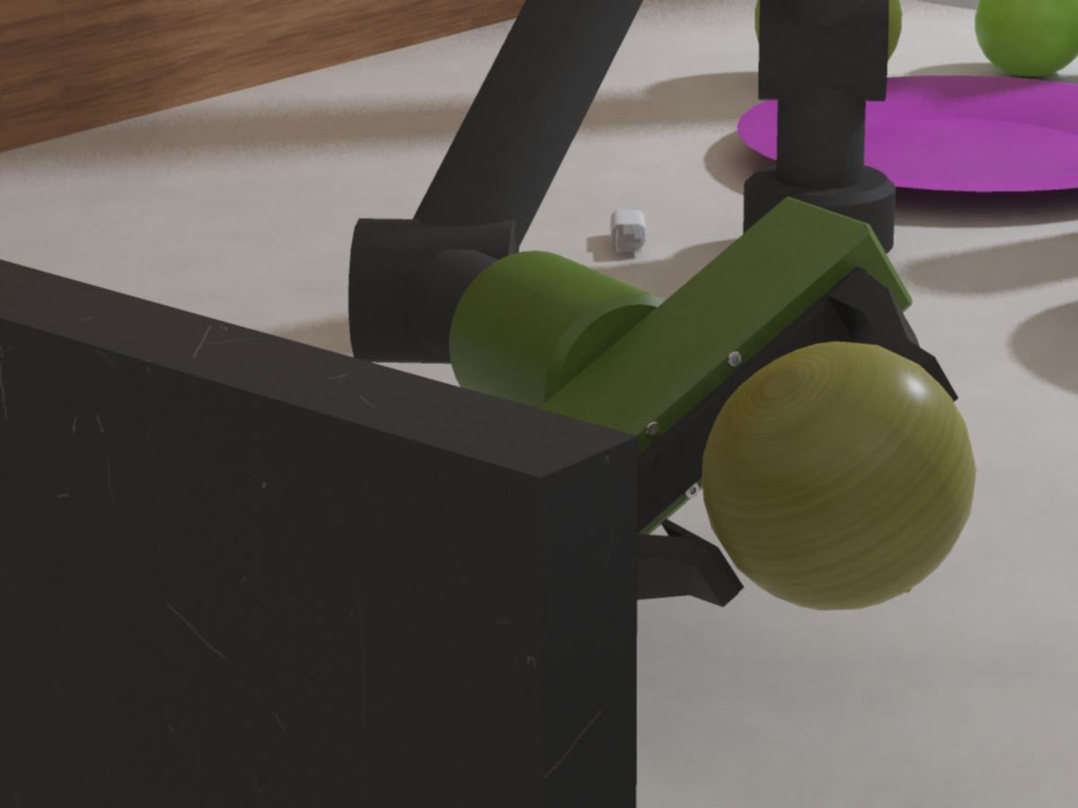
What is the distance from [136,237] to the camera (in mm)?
1413

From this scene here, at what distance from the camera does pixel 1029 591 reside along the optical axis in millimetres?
1010

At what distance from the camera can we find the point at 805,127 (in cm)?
134.5

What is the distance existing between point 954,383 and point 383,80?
584 millimetres

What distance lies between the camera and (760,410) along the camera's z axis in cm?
84.1

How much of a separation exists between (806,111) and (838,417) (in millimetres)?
533

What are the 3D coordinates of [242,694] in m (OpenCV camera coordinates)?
(-0.043, 0.042, 0.441)

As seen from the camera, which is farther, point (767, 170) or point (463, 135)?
point (767, 170)

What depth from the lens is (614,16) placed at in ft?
3.688

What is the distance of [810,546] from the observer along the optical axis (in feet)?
2.721

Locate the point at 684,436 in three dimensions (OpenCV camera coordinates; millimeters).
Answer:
(44, 10, 918)

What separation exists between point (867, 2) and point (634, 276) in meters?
0.158

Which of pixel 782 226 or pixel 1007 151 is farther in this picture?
pixel 1007 151

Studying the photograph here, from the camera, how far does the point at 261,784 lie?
0.444 meters

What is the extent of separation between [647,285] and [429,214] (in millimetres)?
261

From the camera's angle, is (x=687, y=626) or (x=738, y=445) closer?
(x=738, y=445)

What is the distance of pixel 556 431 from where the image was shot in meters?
0.406
